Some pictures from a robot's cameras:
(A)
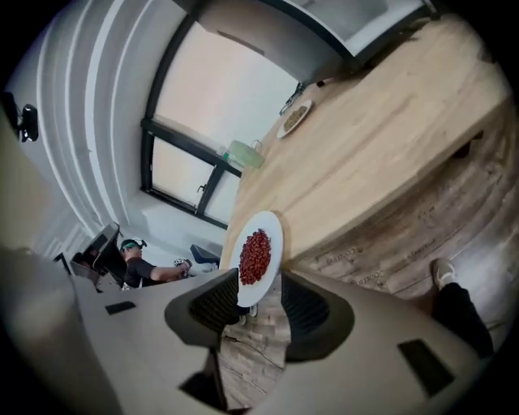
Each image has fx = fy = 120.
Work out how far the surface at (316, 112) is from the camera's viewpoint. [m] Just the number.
0.228
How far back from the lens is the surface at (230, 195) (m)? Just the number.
1.369
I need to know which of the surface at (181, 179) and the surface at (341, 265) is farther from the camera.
surface at (181, 179)
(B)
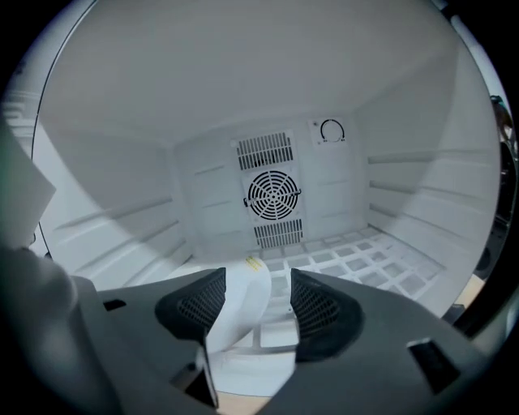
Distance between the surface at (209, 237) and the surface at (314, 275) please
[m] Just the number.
0.203
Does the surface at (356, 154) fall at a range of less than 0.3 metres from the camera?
Yes
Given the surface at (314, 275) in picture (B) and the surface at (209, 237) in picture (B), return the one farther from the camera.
surface at (209, 237) in picture (B)
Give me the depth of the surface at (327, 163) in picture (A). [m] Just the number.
0.143
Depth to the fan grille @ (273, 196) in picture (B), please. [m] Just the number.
0.198
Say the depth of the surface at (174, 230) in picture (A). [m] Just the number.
1.400
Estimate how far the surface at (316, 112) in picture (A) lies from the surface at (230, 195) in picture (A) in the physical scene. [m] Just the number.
1.230
